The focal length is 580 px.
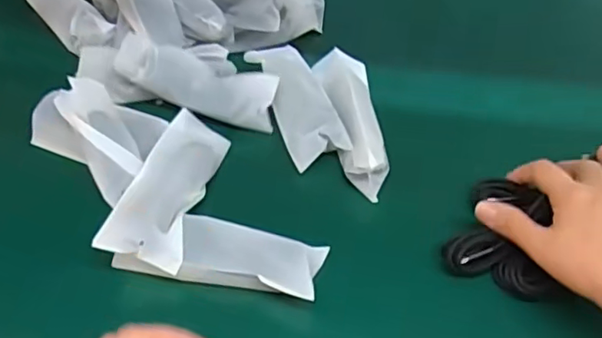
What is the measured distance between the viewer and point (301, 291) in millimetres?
408

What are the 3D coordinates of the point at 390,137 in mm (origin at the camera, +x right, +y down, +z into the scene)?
(86, -30, 558)

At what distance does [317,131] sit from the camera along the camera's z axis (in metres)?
0.490

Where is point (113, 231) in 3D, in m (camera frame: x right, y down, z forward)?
(-0.132, 0.044, 0.409)

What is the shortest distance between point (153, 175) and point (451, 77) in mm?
301

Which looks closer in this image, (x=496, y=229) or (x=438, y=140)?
(x=496, y=229)

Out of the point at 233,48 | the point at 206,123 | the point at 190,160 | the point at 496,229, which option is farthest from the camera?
the point at 233,48

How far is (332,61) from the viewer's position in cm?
55.2

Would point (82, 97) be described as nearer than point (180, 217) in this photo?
No

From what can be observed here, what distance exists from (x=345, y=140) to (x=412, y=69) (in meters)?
0.132

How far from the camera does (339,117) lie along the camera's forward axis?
50.2cm

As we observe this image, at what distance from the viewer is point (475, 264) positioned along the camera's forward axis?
426 millimetres

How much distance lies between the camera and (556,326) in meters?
0.403

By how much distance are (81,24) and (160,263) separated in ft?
1.004

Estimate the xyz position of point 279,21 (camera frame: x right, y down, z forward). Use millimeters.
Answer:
(-22, -147, 580)

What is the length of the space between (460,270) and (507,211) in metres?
0.055

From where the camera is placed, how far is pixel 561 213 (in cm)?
40.0

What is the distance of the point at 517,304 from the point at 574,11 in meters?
0.334

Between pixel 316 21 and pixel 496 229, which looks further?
pixel 316 21

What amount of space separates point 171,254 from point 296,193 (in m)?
0.146

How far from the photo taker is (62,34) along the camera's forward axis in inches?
23.69

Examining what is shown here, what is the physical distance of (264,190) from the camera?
51.8 centimetres

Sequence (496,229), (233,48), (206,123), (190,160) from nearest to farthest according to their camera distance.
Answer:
(496,229), (190,160), (206,123), (233,48)
